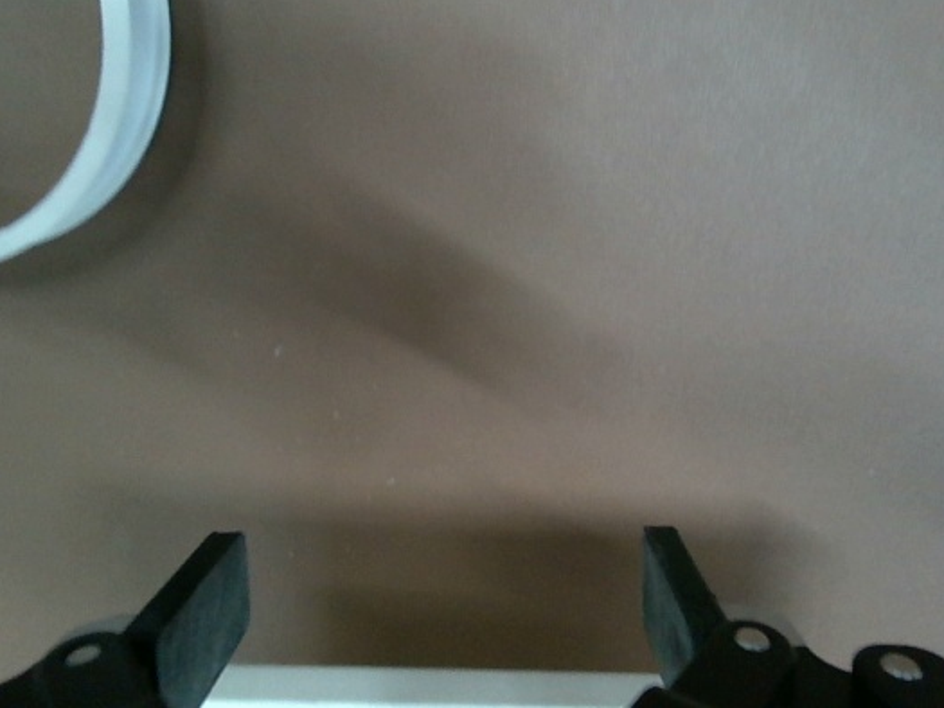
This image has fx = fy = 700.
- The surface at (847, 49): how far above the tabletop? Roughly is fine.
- 0 inches.
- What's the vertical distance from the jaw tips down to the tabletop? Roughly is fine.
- 3 inches.
